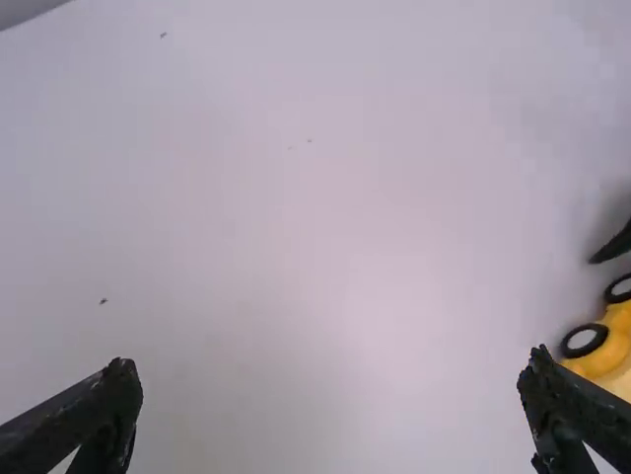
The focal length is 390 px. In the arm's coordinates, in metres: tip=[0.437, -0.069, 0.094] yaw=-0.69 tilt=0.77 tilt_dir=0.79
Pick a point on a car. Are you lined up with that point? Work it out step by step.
Car: pixel (603, 346)
Where the gripper would land, going straight down: (305, 371)
Gap right in the image ≈ 0.161 m
Gap up in the image ≈ 0.012 m
Image right, in the arm's axes = (cos(yaw), sin(yaw)) = (cos(-0.69), sin(-0.69)) = (0.771, -0.637)
Image up, in the arm's axes = (-sin(yaw), cos(yaw)) = (0.637, 0.771)
Move = gap right · image right + gap up · image up = 0.161 · (0.771, -0.637) + 0.012 · (0.637, 0.771) = (0.132, -0.093) m
New position = tip + move = (0.437, -0.069) + (0.132, -0.093) = (0.569, -0.162) m
Distance to move = √(0.132² + (-0.093)²) = 0.161 m
Lined up (within 0.02 m)? 0.161 ≥ 0.02, so no
